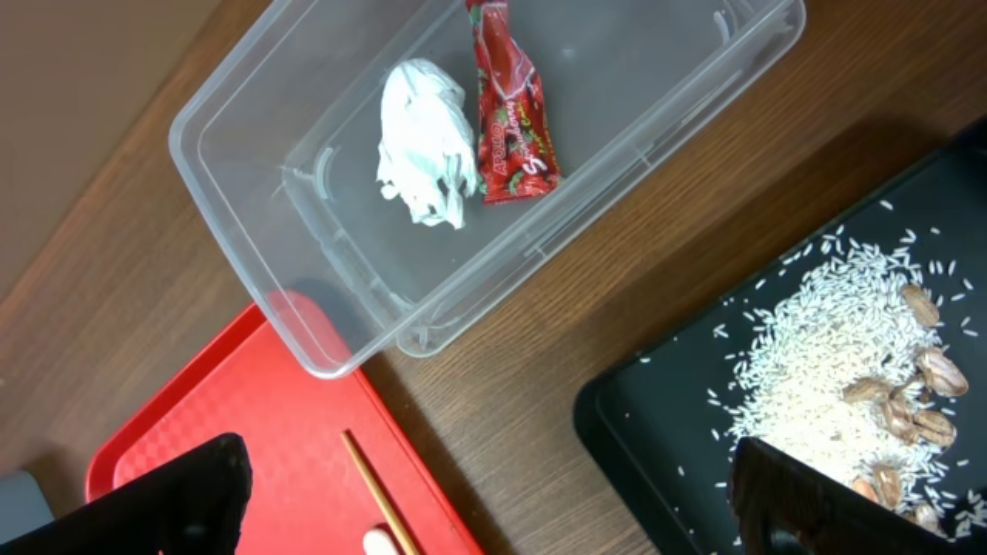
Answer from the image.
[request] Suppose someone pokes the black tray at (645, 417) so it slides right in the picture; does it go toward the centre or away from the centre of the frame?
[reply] away from the centre
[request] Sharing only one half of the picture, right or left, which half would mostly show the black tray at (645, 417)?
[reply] right
